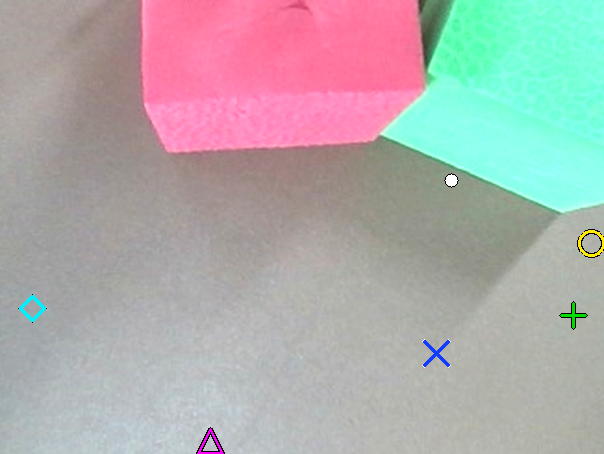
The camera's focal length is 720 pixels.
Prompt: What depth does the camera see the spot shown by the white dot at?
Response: 21.3 cm

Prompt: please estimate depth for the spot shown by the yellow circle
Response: 21.6 cm

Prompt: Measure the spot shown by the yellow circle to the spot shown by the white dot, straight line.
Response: 4.3 cm

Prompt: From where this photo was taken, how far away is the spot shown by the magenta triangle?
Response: 20.0 cm

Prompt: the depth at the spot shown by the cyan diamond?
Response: 19.7 cm

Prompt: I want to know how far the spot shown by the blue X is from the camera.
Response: 20.9 cm

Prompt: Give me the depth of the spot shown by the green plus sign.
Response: 21.3 cm

